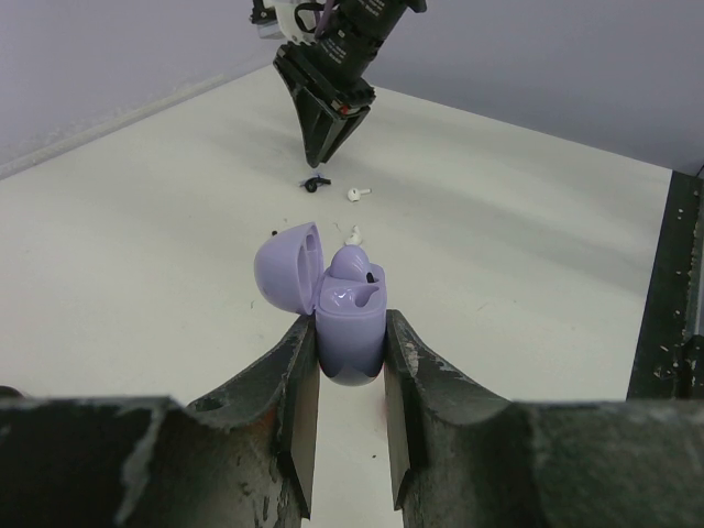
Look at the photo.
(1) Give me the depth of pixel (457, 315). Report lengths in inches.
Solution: Approx. 15.2 in
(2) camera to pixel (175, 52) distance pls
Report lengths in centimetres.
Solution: Approx. 65.6 cm
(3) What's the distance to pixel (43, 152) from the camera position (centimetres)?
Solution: Approx. 55.2 cm
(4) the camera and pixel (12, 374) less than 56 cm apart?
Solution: Yes
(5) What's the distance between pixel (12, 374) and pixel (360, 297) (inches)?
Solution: Approx. 13.6 in
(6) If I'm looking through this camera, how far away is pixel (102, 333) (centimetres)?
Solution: Approx. 36.0 cm
